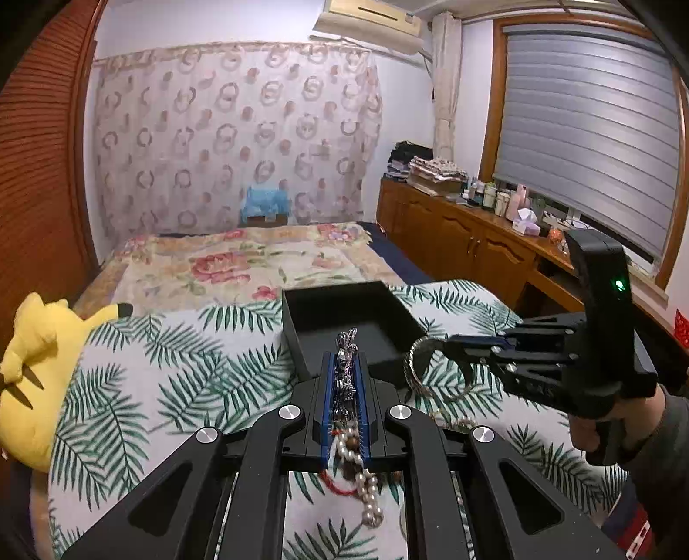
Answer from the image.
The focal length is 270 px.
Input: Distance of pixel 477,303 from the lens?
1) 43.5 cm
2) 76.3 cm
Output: 1
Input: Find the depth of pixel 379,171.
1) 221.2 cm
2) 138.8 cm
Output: 1
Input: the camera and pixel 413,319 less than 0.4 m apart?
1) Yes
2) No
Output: 1
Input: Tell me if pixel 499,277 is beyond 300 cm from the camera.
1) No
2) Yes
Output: 1
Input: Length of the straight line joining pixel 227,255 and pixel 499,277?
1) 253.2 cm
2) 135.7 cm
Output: 2
